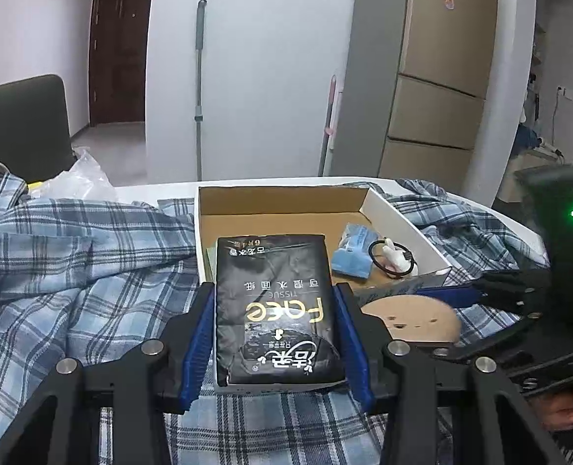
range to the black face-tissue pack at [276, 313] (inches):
4.3
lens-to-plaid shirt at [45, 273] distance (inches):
8.0
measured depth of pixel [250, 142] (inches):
55.2
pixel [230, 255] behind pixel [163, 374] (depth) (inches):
2.0
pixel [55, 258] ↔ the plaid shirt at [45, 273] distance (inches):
0.7
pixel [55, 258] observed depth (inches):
8.4
